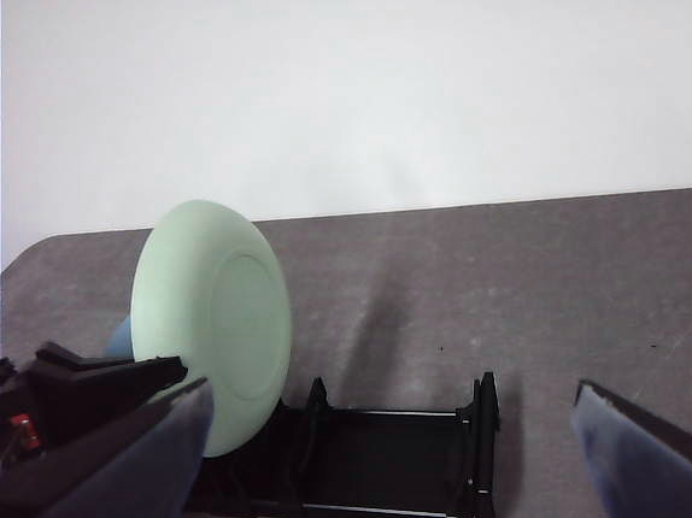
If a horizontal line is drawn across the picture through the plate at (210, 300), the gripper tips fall below it.
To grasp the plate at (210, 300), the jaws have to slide left.
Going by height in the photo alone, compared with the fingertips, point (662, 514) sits lower.
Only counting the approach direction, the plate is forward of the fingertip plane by 0.25 m.
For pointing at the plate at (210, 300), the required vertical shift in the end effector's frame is down.
